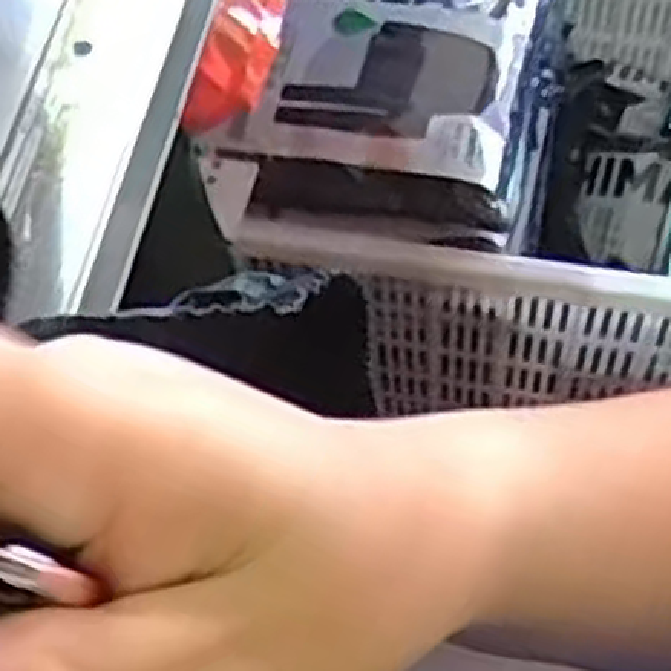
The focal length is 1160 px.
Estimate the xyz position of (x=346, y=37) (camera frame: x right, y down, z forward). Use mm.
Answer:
(11, -267, 1098)

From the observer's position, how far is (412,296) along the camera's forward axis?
3.790 ft

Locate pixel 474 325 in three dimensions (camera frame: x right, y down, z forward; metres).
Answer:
(0.140, -0.008, 1.182)

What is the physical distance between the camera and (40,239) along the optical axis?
45.9 cm

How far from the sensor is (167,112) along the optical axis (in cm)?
52.9

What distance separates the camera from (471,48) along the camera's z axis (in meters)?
1.087

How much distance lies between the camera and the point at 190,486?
0.528 ft

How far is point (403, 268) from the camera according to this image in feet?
3.407

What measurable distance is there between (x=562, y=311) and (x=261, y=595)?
3.159 feet

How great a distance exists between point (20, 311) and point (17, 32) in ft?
0.473

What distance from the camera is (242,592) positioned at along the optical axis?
0.541ft

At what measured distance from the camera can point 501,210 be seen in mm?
1044

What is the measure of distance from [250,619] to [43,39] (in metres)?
0.408

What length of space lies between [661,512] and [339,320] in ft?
0.383

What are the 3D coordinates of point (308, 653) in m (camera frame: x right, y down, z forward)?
(-0.004, 0.048, 0.170)

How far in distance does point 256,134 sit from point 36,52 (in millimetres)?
530

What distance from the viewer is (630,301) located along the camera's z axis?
1009 millimetres

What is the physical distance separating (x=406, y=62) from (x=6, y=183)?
661 millimetres
